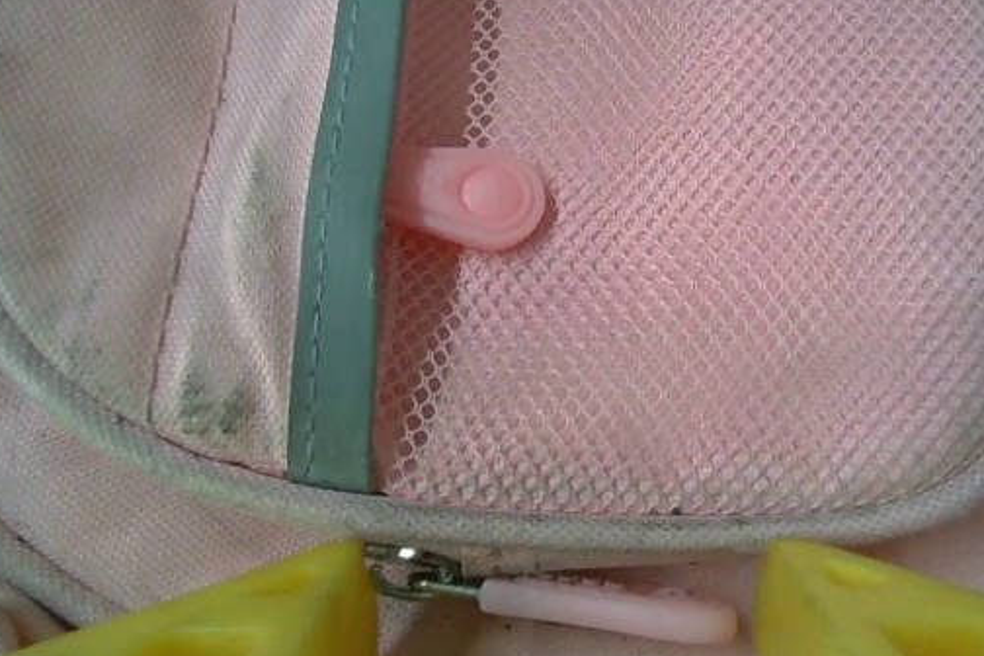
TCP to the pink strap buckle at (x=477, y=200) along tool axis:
0.03 m
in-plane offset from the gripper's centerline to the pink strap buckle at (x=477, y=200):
left: 0.01 m, then up: 0.04 m
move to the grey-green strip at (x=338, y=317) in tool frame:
left: 0.03 m, then up: 0.03 m, then forward: 0.01 m
